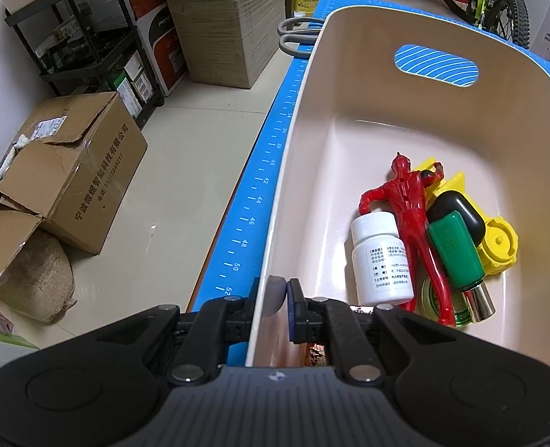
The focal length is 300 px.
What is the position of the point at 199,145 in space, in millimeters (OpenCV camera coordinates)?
(-227, -234, 869)

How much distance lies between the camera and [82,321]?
65.4 cm

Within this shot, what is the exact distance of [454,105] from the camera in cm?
23.5

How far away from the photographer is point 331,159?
256 mm

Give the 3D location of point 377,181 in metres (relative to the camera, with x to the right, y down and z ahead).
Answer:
(0.088, -0.036, 0.248)

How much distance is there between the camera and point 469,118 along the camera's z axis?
0.776 feet

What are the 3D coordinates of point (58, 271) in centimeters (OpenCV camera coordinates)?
(-55.6, 12.9, 62.4)

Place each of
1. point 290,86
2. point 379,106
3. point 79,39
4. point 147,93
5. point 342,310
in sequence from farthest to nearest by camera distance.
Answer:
1. point 147,93
2. point 79,39
3. point 290,86
4. point 379,106
5. point 342,310

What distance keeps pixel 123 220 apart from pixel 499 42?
0.875 metres

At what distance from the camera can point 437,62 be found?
0.323 m

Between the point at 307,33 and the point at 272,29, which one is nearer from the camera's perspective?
the point at 307,33

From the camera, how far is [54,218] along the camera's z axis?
1.790 feet

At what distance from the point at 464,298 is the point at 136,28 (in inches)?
38.83

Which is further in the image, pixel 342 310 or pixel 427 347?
pixel 342 310

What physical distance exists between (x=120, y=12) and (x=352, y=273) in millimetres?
923

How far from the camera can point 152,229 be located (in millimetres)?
756

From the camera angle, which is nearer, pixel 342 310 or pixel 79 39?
pixel 342 310

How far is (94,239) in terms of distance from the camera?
70.0cm

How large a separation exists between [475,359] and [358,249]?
141 millimetres

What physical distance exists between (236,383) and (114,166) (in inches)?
32.20

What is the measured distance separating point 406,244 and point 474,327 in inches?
3.55

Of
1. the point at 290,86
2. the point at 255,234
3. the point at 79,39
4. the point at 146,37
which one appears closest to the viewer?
the point at 255,234

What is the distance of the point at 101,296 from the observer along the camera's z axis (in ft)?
2.239
